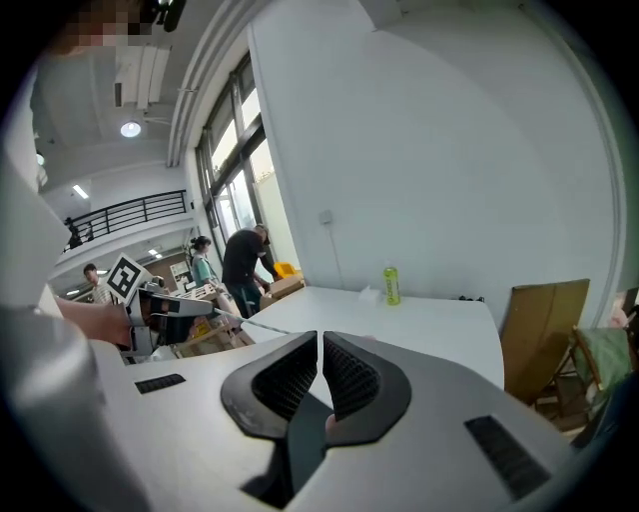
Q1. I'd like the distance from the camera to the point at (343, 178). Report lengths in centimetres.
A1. ~83.8 centimetres

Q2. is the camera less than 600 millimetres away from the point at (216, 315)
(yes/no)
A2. no

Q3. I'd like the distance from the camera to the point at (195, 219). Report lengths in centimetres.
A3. ~358.9 centimetres

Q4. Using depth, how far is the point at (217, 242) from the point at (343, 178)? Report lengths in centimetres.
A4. ~402.5 centimetres

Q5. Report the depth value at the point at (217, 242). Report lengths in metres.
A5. ~3.609 metres

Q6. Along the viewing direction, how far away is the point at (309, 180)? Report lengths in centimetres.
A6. ~98.8 centimetres

